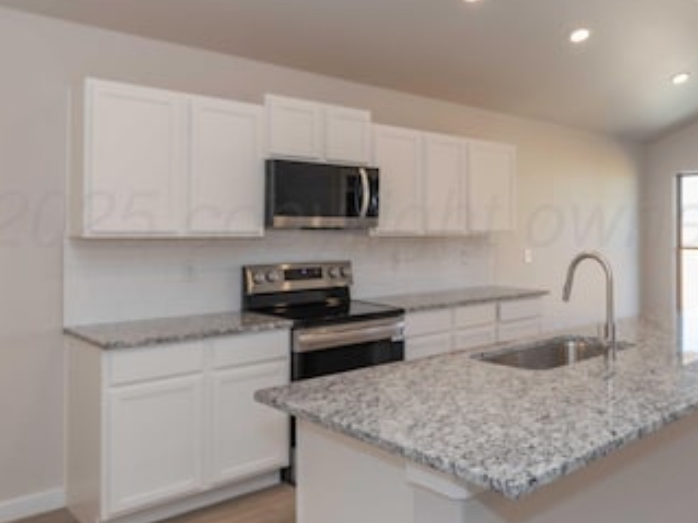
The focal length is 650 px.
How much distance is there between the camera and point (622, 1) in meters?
3.91

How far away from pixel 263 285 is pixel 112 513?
4.62 feet

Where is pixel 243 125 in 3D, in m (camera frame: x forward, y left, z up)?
(3.75, 0.55, 0.76)

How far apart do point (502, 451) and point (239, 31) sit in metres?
3.08

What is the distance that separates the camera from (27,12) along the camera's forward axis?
3.50m

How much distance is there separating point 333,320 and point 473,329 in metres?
1.23

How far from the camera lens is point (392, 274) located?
16.0 ft

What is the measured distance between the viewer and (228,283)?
414 cm

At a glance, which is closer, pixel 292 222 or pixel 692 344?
pixel 692 344

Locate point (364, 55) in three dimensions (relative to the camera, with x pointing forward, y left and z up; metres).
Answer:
(4.24, -0.12, 1.35)

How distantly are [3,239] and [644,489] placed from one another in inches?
122

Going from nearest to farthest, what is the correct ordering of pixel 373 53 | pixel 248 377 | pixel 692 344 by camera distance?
pixel 692 344 < pixel 248 377 < pixel 373 53

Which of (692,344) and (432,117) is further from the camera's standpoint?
(432,117)

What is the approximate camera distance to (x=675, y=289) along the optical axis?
690cm

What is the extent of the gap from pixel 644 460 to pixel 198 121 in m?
2.71

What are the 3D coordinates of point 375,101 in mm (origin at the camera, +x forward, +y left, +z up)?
(4782, -215, 1179)

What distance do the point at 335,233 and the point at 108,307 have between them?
4.73 feet

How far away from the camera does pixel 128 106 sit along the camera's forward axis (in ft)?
11.2

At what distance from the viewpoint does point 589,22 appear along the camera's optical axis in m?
4.15

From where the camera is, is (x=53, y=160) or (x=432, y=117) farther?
(x=432, y=117)

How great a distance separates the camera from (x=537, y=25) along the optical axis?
409 centimetres

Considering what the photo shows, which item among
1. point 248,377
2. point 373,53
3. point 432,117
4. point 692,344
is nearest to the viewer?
point 692,344

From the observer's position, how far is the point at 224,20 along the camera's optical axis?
12.1ft
